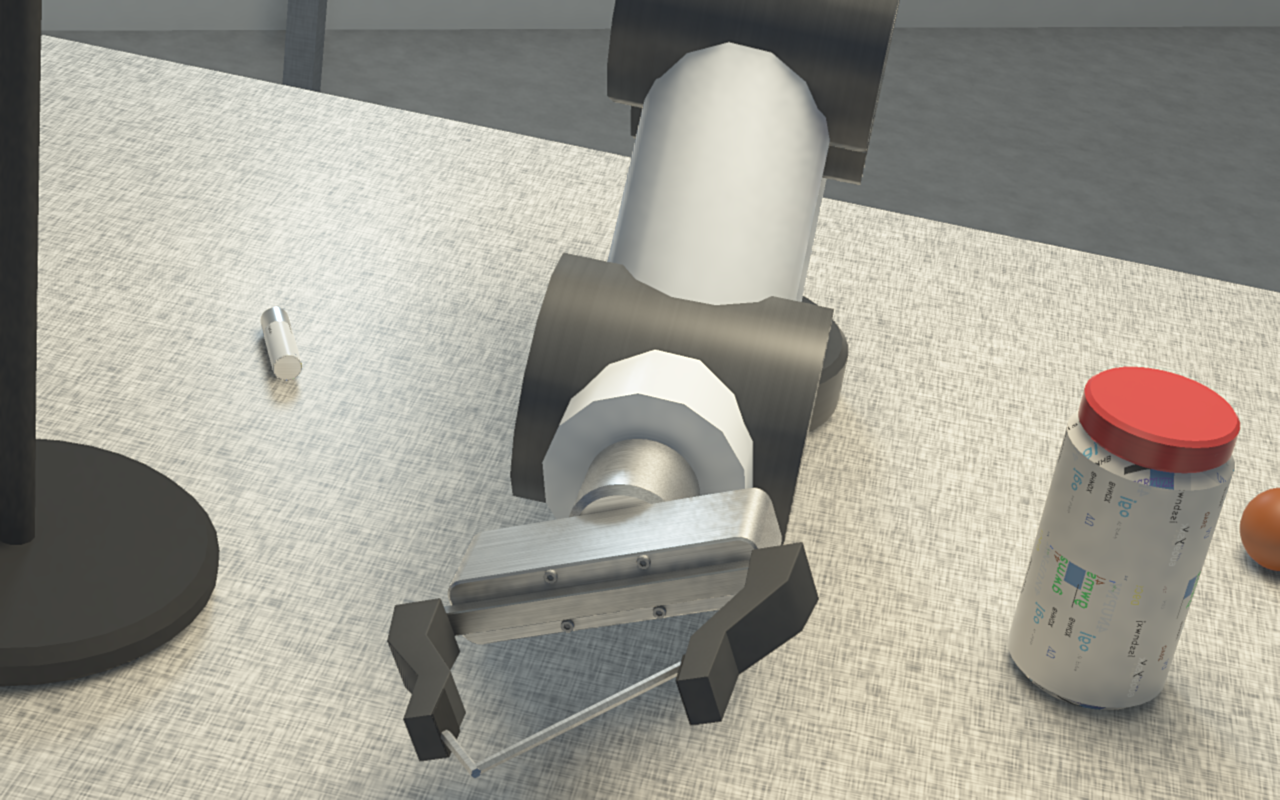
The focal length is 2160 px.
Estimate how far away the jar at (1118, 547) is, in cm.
89.5
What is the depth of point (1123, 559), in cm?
86.8
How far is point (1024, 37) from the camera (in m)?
4.685
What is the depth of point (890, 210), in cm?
375.2
